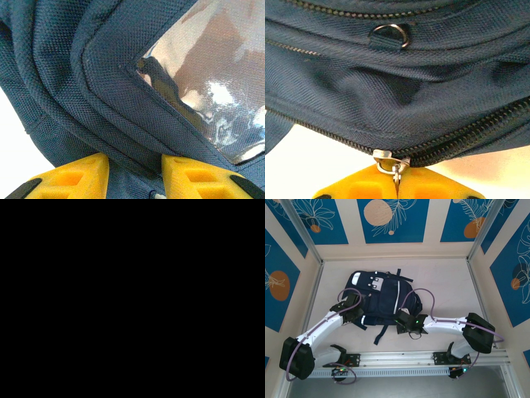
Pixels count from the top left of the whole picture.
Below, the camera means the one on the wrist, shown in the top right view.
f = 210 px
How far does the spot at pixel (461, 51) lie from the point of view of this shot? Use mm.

69 millimeters.

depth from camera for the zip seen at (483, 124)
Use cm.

7.9 centimeters.

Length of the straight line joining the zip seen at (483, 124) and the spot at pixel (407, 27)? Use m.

0.045 meters.

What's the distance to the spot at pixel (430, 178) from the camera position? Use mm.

75 millimeters.

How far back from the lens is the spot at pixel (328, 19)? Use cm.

6.6 centimeters.

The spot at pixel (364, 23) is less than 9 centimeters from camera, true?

Yep.

